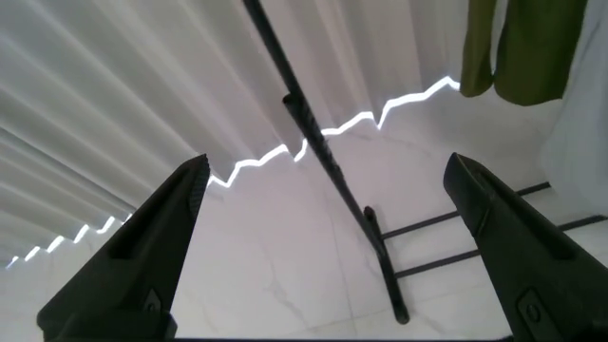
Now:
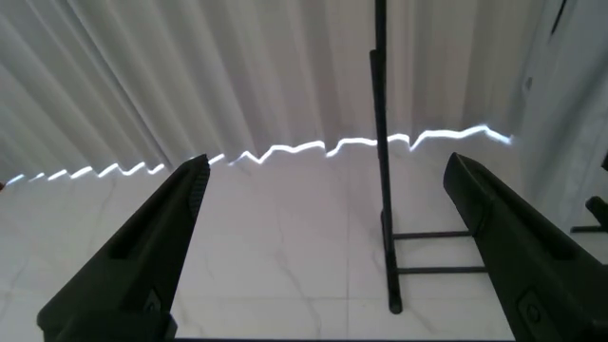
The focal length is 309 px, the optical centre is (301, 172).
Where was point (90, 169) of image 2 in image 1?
[62, 238]
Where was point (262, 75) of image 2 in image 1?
[197, 99]
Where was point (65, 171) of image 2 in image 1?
[38, 248]
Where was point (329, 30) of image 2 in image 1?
[250, 32]
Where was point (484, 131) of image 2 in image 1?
[448, 85]
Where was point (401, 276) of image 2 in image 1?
[400, 280]
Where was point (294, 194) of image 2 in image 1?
[272, 211]
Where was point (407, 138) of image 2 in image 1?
[371, 115]
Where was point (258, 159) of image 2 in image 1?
[226, 182]
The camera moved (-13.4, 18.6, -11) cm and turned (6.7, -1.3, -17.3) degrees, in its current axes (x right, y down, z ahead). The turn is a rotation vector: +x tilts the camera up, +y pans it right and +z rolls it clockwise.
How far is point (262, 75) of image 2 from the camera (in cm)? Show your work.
Match in image 1: (197, 99)
Lens distortion: small
Without the rotation = (197, 99) rotated by (-6.7, 1.3, 17.3) degrees = (227, 111)
Disparity in y = 111 - 75 = 36 px
Pixels from centre = 111 - 172 = -61 px
Depth = (focal length * move down - pixels from centre * move ahead) / disparity = (309 * 18.6 - (-61) * (-11)) / 36 = (5747.4 - 671) / 36 = 5076.4 / 36 = 141.0 cm
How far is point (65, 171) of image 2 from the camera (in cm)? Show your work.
Match in image 1: (38, 248)
Lens distortion: small
Without the rotation = (38, 248) rotated by (-6.7, 1.3, 17.3) degrees = (29, 203)
Disparity in x = 29 - 65 = -36 px
Pixels from centre = 29 - 301 = -272 px
Depth = (focal length * move right - pixels from centre * move ahead) / disparity = (309 * (-13.4) - (-272) * (-11)) / (-36) = (-4140.6 - 2992) / (-36) = -7132.6 / (-36) = 198.1 cm
